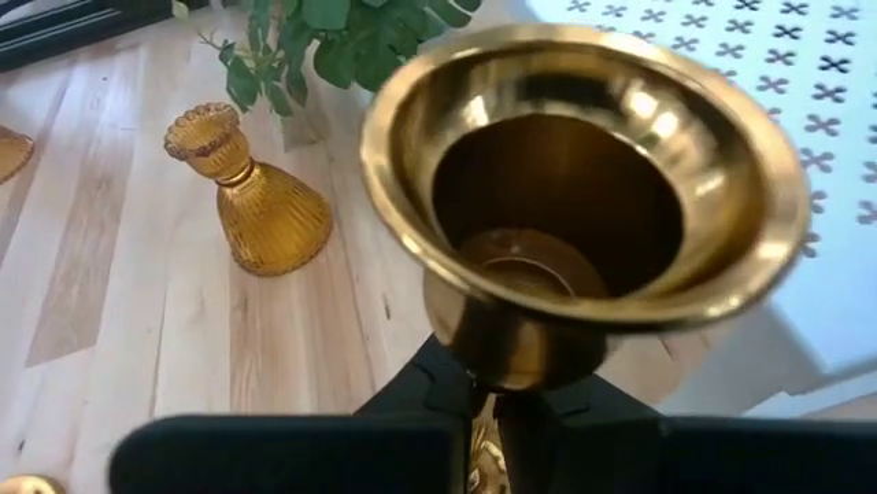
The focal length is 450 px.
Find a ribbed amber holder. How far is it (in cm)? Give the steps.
Position in the image: (276, 213)
Opposite edges: (173, 124), (309, 259)
Apparent size = √((309 - 173)² + (259 - 124)²) = 192 px
Actual size ≈ 10.2 cm
Distance from the camera = focal length · actual size / apparent size = 450 · 10.2 / 192 = 23.9 cm
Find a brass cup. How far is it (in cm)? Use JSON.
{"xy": [585, 180], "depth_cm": 8.0}
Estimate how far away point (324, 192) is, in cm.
30.8
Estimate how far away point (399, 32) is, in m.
0.224
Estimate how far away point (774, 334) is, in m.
0.081
